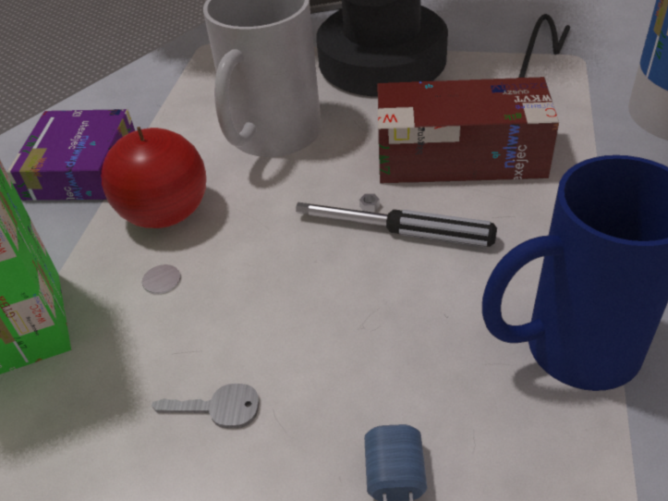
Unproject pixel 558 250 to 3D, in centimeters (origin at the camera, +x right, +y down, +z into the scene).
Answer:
(10.8, 0.0, 33.9)

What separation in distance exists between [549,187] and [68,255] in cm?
34.7

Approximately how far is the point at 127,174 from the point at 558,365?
0.294 meters

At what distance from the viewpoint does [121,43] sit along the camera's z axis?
2306 millimetres

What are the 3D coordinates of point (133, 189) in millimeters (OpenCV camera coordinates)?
(-132, -40, 465)

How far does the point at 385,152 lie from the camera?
0.507 metres

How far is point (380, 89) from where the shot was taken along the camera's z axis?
0.526 metres

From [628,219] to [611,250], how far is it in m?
0.070

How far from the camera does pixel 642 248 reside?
31.1 cm

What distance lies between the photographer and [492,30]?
679mm

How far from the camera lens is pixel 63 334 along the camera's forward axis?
0.426 m

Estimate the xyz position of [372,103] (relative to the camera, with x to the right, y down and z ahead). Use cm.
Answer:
(3.3, -12.6, 60.5)

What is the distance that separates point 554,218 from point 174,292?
0.817 feet

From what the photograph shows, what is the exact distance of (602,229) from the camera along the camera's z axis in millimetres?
387

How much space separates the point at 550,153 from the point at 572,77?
0.146m

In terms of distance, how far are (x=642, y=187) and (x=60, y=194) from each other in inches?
15.98

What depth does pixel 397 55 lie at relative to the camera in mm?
589

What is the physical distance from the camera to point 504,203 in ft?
1.651

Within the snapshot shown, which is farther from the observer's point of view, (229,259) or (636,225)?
(229,259)
